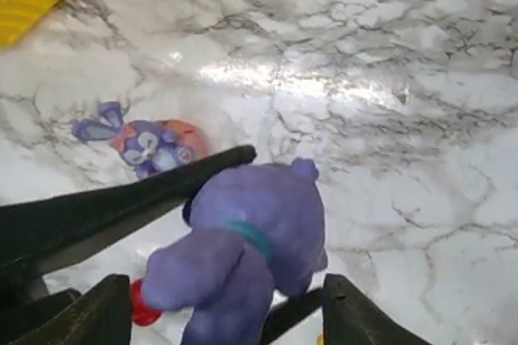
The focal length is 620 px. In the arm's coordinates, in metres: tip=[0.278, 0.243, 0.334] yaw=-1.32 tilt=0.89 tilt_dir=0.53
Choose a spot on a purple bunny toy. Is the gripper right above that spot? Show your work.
Purple bunny toy: at (255, 241)
Spot straight below the gripper: (225, 287)
Error right in the picture ≈ 0.007 m
Error up in the picture ≈ 0.011 m
Picture right, in the arm's axes = (cos(yaw), sin(yaw)) = (cos(-1.32), sin(-1.32)) = (0.248, -0.969)
Picture up, in the arm's axes = (-sin(yaw), cos(yaw)) = (0.969, 0.248)
Move = error right × picture right + error up × picture up = 0.007 × (0.248, -0.969) + 0.011 × (0.969, 0.248) = (0.012, -0.004) m
Goal = tip + move = (0.278, 0.243) + (0.012, -0.004) = (0.290, 0.239) m
Length of the move = √(0.012² + (-0.004)²) = 0.013 m
Lined up (within 0.02 m)? 0.013 < 0.02, so yes
